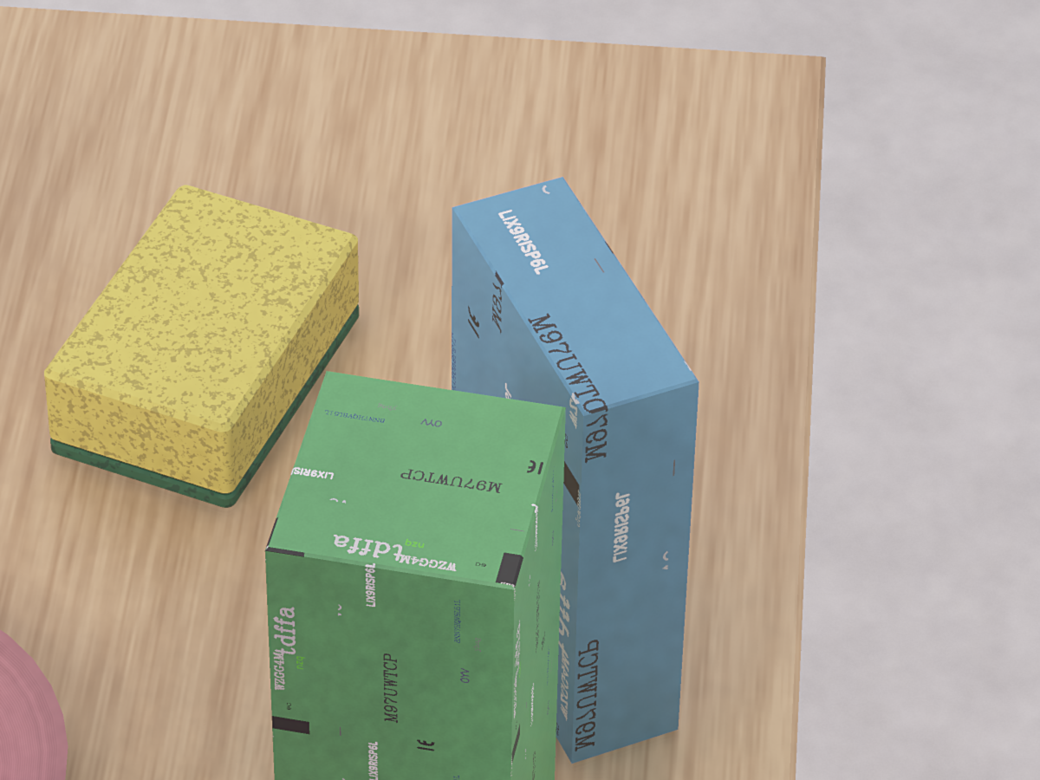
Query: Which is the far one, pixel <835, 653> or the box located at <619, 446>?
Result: Pixel <835, 653>.
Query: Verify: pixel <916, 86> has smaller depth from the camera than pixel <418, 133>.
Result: No.
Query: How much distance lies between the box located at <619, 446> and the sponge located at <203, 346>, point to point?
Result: 0.7 ft.
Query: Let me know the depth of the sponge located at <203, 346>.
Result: 4.6 ft.
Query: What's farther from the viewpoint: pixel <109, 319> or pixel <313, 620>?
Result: Pixel <109, 319>.
